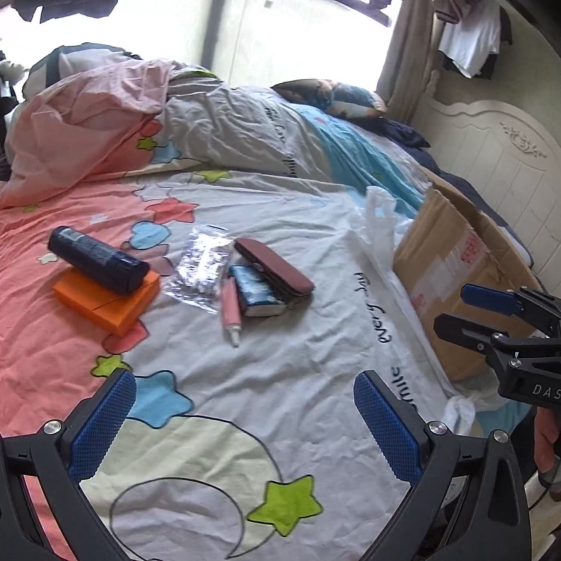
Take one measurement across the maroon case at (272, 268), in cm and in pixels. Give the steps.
Physical size ≈ 10.7 cm
Edge pixels: (237, 238), (306, 297)
Size in pixels = sqrt((306 - 237)^2 + (297 - 238)^2) = 91 px
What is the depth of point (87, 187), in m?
0.396
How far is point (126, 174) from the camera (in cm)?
42.8
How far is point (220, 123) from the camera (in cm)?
46.4
